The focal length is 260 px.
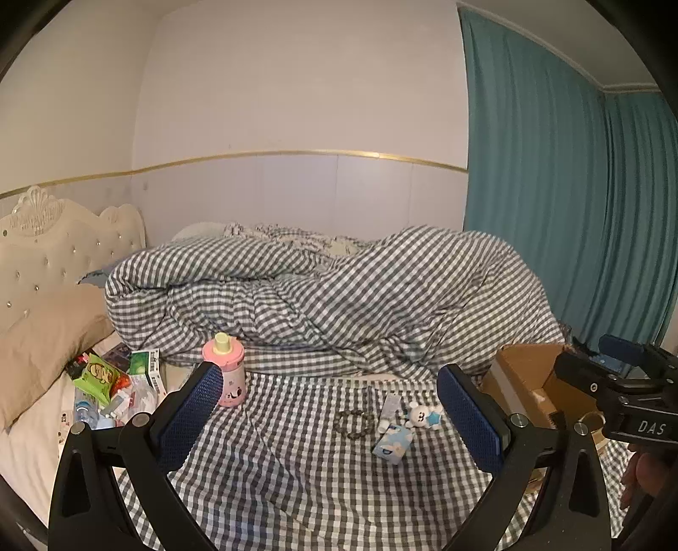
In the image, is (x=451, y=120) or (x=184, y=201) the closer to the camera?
(x=451, y=120)

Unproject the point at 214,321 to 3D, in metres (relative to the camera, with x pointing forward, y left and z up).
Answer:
(0.561, 0.263, -0.073)

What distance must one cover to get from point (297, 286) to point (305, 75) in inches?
47.84

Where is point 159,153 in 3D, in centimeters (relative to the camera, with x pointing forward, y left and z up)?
(119.1, 104.2, 84.2)

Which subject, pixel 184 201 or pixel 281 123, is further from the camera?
pixel 184 201

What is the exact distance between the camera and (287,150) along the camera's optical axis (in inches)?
47.34

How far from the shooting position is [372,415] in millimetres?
473

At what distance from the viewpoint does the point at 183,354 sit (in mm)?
554

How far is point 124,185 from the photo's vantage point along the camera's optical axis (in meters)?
1.190

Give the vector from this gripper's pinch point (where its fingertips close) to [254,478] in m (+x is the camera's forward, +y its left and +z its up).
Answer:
(0.194, 0.117, -0.263)

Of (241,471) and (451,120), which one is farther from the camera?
(451,120)

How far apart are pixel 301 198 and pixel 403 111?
28.46 inches

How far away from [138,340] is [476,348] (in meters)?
0.805

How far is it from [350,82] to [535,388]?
1.504m

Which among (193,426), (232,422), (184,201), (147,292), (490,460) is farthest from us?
(184,201)

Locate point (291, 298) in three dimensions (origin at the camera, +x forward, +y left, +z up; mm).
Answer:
(566, 80, -18)

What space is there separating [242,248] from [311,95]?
1023mm

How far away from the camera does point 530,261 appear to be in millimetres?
1420

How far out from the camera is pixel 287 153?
1.206 metres

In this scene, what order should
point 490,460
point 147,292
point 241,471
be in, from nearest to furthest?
point 490,460
point 241,471
point 147,292

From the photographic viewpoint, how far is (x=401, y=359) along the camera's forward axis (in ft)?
2.005

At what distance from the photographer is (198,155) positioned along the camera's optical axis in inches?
47.63

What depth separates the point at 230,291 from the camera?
22.86 inches

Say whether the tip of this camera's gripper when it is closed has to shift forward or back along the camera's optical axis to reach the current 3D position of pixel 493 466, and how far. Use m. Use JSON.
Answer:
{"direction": "back", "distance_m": 0.075}

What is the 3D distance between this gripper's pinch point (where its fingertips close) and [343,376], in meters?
0.498

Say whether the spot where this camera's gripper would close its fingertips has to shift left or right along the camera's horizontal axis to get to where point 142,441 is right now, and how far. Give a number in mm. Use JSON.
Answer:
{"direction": "left", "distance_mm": 56}

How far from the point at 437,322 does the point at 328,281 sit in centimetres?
25.8
